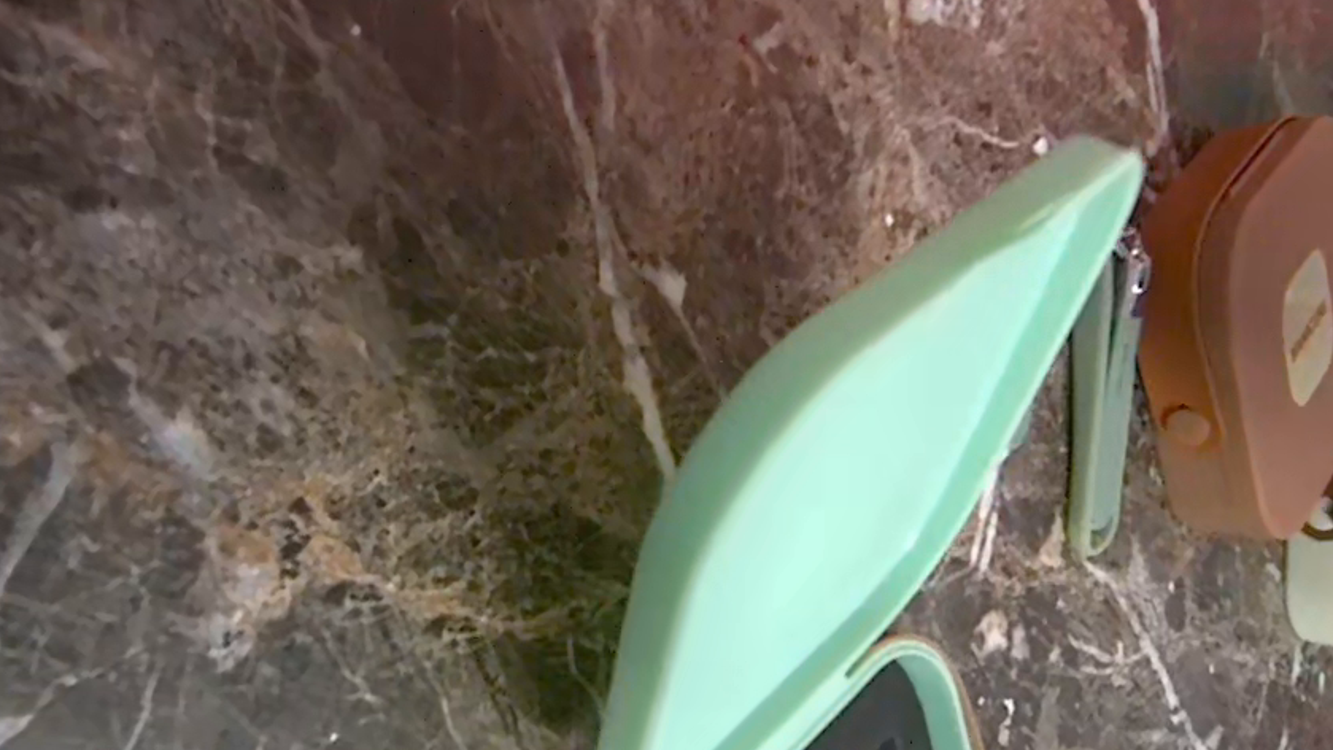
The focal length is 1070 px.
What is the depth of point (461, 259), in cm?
18.1
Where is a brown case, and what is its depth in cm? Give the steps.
Pixel: (1254, 226)
Endpoints: (1257, 126), (1257, 537)
Apparent size = 537 − 126 = 411 px
Real size ≈ 11.9 cm
Depth = focal length × real size / apparent size = 1070 × 11.9 / 411 = 31.0 cm
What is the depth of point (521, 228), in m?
0.188
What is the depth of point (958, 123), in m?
0.265
